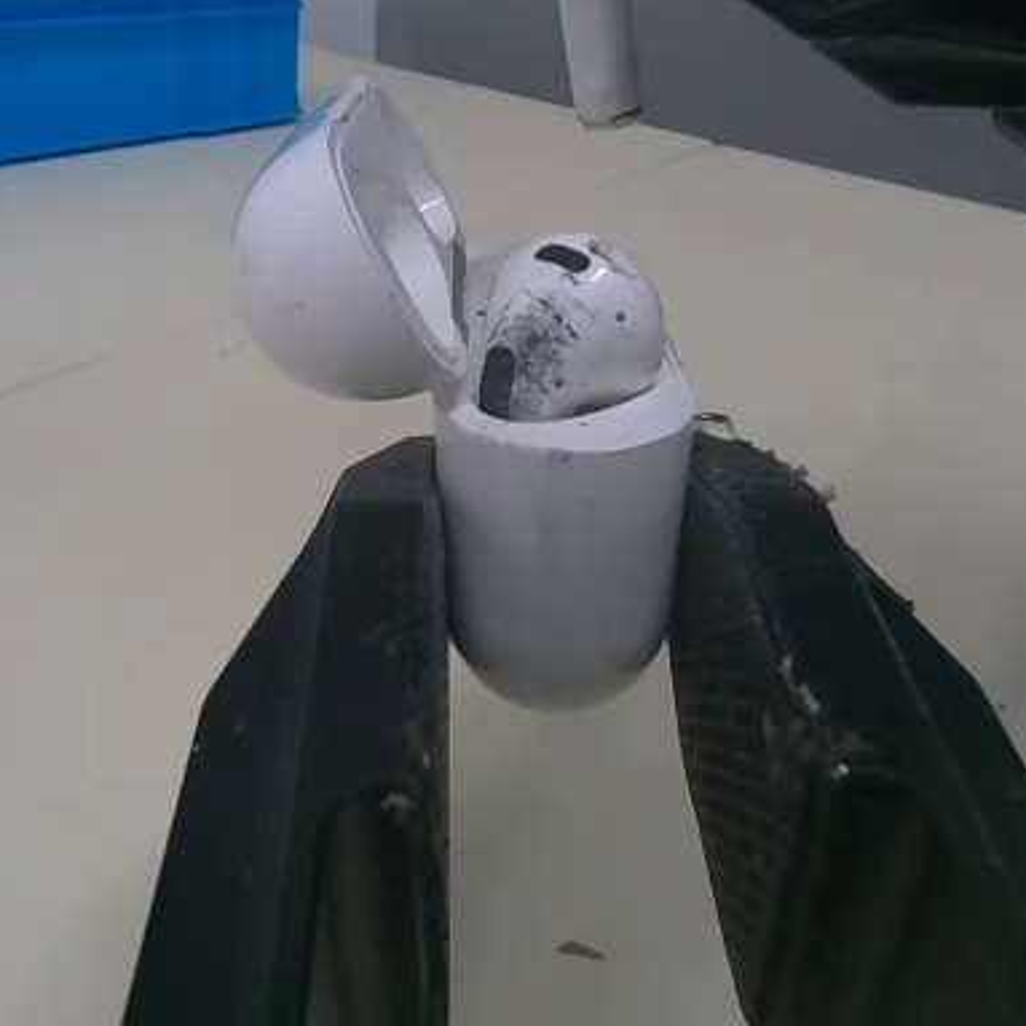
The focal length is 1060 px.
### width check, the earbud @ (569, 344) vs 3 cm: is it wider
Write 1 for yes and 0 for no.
0

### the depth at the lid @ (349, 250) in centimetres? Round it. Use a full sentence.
In camera coordinates, the lid @ (349, 250) has a depth of 7 cm.

